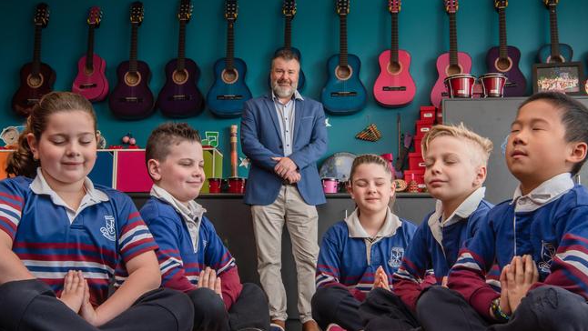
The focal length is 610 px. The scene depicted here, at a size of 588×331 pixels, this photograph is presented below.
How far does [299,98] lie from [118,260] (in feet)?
7.25

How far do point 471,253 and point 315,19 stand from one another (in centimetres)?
351

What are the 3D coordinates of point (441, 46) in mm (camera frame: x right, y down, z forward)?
(1137, -919, 4707)

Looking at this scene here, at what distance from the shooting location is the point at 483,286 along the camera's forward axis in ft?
5.01

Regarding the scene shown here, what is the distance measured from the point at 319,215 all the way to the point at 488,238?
6.66ft

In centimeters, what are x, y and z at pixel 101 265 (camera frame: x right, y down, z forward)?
(-52, 27, 164)

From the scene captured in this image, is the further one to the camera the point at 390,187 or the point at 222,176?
the point at 222,176

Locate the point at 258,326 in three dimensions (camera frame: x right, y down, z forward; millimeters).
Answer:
(-111, 497, 1872)

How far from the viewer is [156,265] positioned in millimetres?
1669

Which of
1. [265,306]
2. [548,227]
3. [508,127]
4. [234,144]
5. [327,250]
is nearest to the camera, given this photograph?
[548,227]

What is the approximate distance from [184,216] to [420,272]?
0.79 meters

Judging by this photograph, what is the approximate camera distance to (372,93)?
4.66 metres

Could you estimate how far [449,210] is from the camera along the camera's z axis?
1.98 meters

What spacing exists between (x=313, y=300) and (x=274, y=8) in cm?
311

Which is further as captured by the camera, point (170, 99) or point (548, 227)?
point (170, 99)

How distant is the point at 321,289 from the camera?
2316mm

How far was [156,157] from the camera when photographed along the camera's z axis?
210cm

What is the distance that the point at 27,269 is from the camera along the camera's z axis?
1532 millimetres

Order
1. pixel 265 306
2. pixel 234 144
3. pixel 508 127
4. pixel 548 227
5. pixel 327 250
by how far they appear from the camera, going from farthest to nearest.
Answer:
pixel 234 144 > pixel 508 127 > pixel 327 250 > pixel 265 306 > pixel 548 227

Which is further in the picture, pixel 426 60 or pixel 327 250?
pixel 426 60

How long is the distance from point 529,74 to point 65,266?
13.0ft

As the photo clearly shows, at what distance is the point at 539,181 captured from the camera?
1573 mm

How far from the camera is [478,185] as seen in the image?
2033 mm
